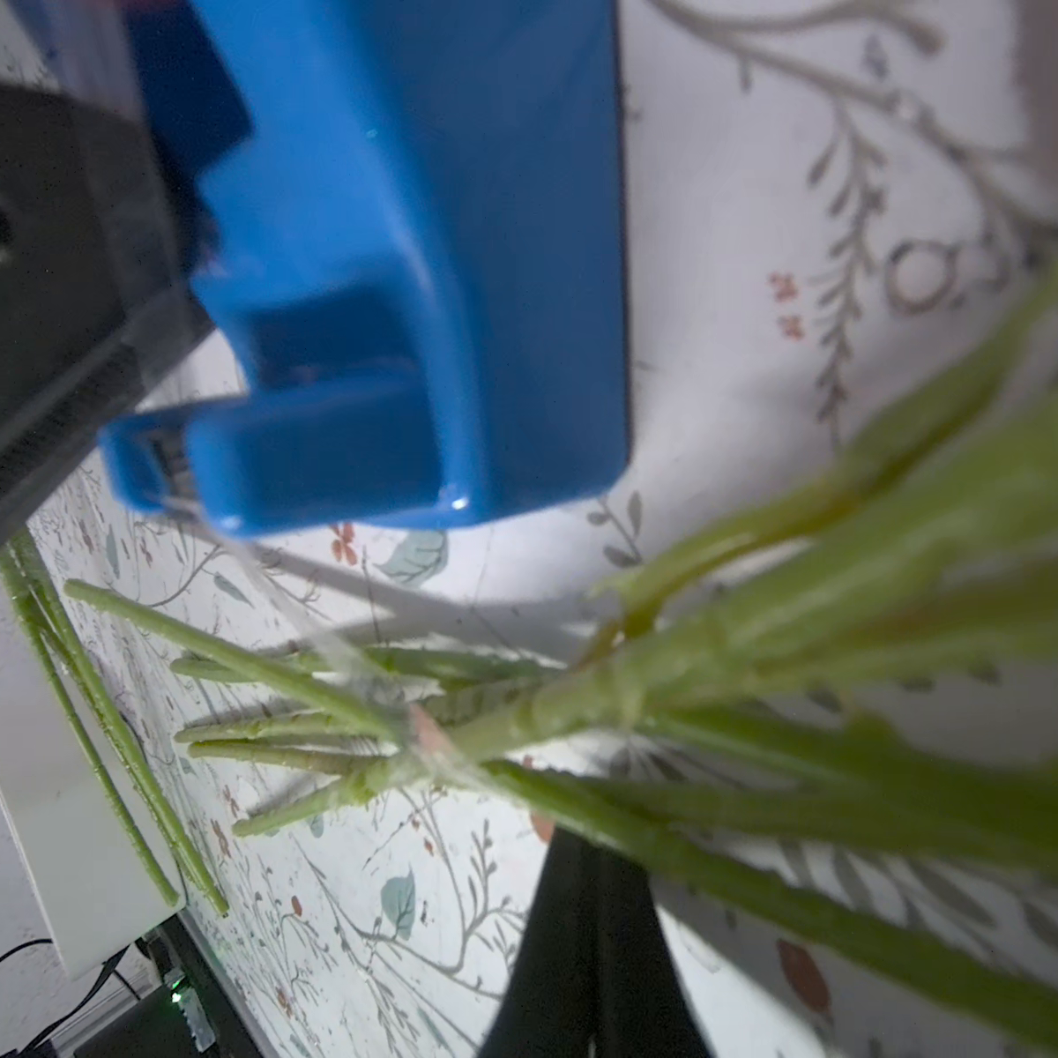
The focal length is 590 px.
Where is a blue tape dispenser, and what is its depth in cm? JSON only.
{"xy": [385, 141], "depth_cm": 4.9}
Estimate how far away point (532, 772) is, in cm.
10.0
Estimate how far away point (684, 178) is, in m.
0.063
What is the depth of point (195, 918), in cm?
38.2
